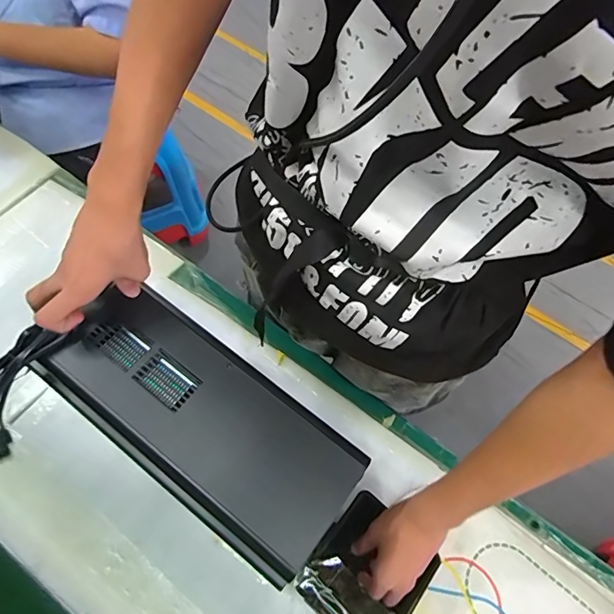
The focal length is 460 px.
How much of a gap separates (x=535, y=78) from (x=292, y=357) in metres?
0.568

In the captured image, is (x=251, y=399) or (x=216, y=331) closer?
(x=251, y=399)

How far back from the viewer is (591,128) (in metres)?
0.194

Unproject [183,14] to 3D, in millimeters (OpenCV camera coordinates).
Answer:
(-94, -223, 352)

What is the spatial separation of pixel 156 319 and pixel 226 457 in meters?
0.165

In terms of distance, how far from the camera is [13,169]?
2.613 ft

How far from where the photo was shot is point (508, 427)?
403 mm

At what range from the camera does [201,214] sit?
1531 mm

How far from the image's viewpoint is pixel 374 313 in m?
0.388

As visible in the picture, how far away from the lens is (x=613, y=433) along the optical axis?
0.312 m

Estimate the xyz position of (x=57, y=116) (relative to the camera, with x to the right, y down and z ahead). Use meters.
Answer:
(-0.517, -0.395, 0.959)

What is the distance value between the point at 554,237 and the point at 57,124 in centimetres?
101.6

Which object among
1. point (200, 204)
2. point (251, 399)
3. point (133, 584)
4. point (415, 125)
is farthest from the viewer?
point (200, 204)

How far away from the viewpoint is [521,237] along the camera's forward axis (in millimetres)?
289

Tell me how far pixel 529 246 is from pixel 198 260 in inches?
57.99

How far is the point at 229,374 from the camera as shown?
47.4cm

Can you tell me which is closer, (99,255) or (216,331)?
(99,255)

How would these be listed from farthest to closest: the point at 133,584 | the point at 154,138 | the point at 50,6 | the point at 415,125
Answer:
the point at 50,6 > the point at 133,584 > the point at 154,138 > the point at 415,125

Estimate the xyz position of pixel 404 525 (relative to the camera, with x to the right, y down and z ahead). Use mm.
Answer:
(100, 226, 476)

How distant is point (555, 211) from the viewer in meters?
0.272

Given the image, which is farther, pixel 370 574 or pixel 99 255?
pixel 370 574

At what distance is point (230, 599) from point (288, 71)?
0.565m

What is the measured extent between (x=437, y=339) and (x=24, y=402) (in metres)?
0.555
